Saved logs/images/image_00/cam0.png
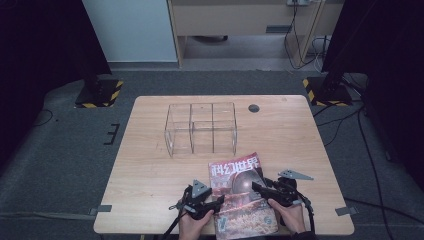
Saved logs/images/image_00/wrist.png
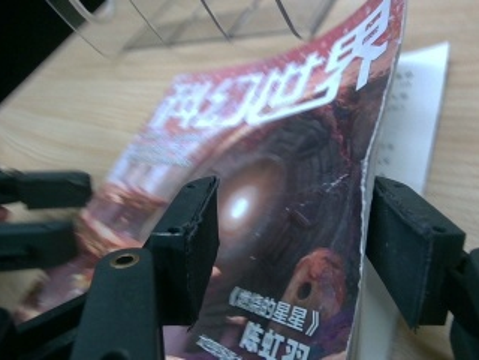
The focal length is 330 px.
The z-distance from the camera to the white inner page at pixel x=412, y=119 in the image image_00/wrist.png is 141 mm.
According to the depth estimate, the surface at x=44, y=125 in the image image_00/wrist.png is 366 mm from the camera.
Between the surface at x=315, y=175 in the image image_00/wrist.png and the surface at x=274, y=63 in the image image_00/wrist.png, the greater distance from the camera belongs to the surface at x=274, y=63 in the image image_00/wrist.png.
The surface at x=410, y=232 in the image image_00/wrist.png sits 73 mm from the camera.
